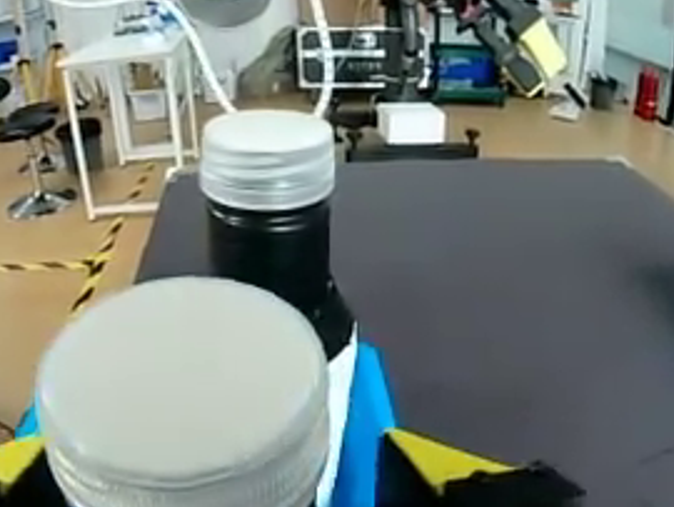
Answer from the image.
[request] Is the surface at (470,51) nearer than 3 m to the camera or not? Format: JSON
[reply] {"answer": false}
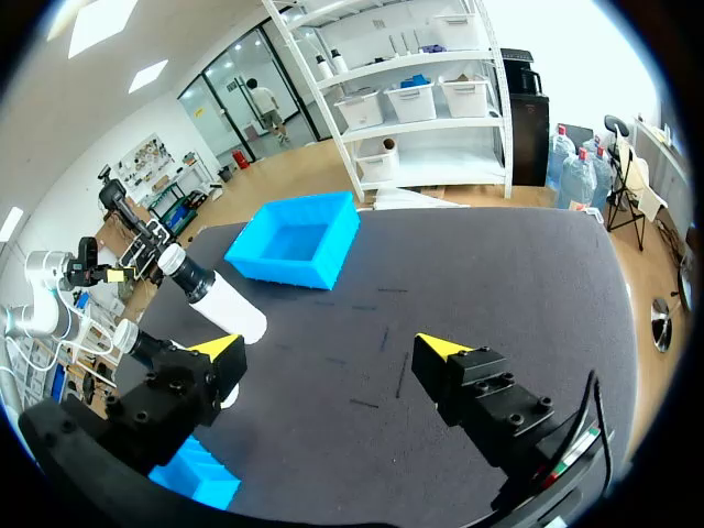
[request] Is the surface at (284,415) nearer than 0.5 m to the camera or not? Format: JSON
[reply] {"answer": true}
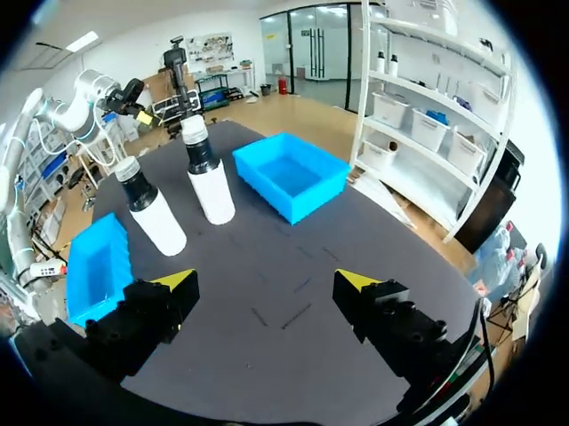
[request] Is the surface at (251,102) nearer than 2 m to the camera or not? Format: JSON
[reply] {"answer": false}
